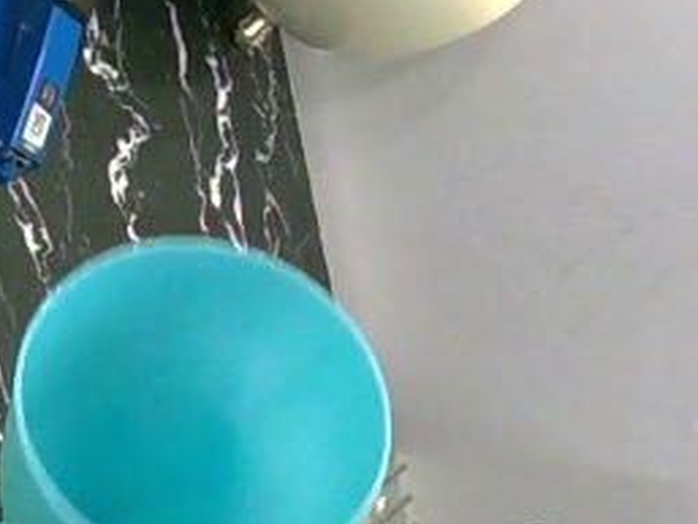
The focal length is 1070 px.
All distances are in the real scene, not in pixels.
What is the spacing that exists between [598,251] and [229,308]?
61.7 cm

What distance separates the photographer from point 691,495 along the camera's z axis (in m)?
0.84

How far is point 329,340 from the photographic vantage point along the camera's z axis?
0.837 feet

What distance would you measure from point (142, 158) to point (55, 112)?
12.8 centimetres

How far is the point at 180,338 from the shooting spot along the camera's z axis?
266 mm

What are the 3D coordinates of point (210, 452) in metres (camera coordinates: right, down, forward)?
(-0.038, 0.052, 0.285)

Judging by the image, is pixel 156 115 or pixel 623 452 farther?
pixel 623 452

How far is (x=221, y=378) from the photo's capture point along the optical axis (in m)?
0.28

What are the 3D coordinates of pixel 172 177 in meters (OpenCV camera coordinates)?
(-0.117, -0.055, 0.704)

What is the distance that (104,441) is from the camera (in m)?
0.28

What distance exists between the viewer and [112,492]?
294mm

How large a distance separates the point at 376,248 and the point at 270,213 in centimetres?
12.9

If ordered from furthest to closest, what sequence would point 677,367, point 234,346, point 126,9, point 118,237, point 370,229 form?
point 370,229 → point 677,367 → point 126,9 → point 118,237 → point 234,346

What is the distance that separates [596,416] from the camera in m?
0.86

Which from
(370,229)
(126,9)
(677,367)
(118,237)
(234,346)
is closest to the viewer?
(234,346)

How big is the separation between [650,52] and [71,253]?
0.44m

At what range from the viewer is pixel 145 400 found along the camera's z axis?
0.28m

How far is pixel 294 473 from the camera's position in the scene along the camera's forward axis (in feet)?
0.87

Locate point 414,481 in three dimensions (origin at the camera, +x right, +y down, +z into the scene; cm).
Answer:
(5.7, 19.5, 94.1)

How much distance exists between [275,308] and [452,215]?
631 mm

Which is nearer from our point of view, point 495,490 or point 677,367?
point 677,367

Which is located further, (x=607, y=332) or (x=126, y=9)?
(x=607, y=332)

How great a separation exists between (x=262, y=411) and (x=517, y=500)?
66.9 cm
